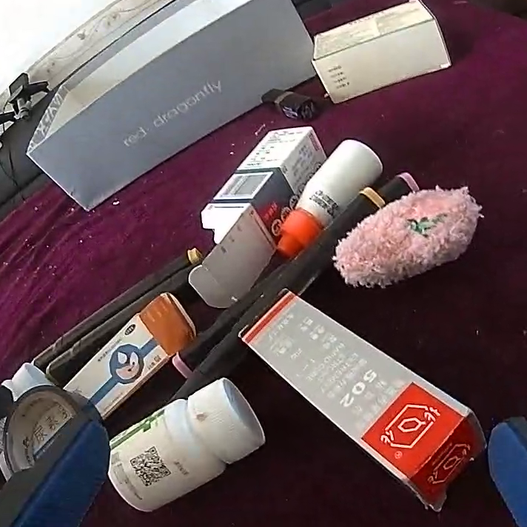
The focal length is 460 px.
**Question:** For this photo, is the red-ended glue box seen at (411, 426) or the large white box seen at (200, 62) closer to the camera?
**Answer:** The nearer one is the red-ended glue box.

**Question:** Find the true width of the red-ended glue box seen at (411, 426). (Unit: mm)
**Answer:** About 26 millimetres.

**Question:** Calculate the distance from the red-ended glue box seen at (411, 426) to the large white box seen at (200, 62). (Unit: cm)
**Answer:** I'd say 35 centimetres.

